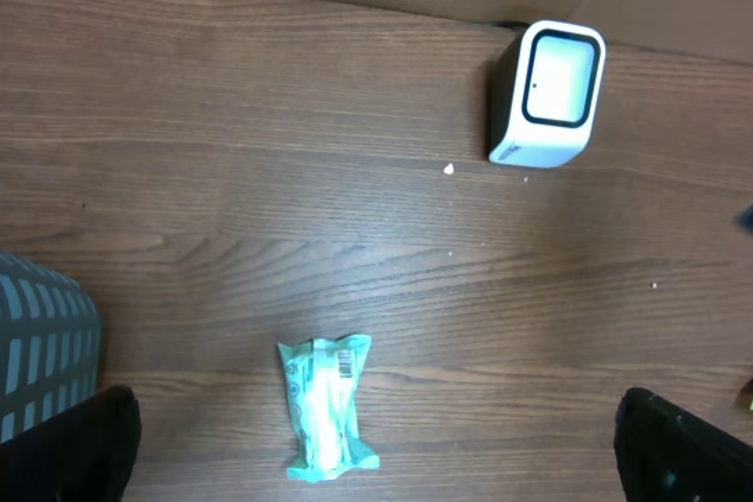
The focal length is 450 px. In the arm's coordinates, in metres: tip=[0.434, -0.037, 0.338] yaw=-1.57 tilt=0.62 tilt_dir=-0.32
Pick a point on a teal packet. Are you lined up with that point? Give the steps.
Teal packet: pixel (324, 361)
Going straight down, the gripper lands at: (288, 331)
Offset right in the picture ≈ 0.031 m
Offset up in the picture ≈ -0.024 m
Picture right, in the arm's axes = (cos(yaw), sin(yaw)) = (cos(-1.57), sin(-1.57)) = (0.001, -1.000)
Picture up, in the arm's axes = (-sin(yaw), cos(yaw)) = (1.000, 0.001)
Move = offset right * picture right + offset up * picture up = 0.031 * (0.001, -1.000) + (-0.024) * (1.000, 0.001) = (-0.024, -0.031) m
Target = tip + move = (0.434, -0.037) + (-0.024, -0.031) = (0.410, -0.068) m
Length of the move = sqrt((-0.024)^2 + (-0.031)^2) = 0.039 m
Lined up (within 0.02 m)? 0.039 >= 0.02, so no
